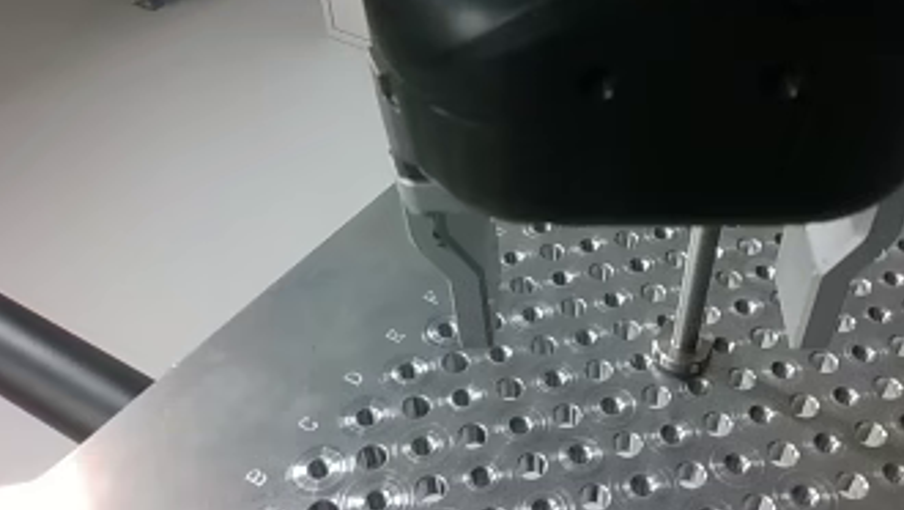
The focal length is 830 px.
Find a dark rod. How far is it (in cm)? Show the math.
Location: (56, 374)
Edges: (27, 413), (71, 334)
Size in pixels = √((71 - 27)² + (413 - 334)²) = 90 px
Physical size ≈ 3.0 cm
Depth = focal length × physical size / size in pixels = 830 × 3.0 / 90 = 27.7 cm
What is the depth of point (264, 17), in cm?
182.3
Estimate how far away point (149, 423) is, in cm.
24.1
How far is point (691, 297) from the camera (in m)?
0.25
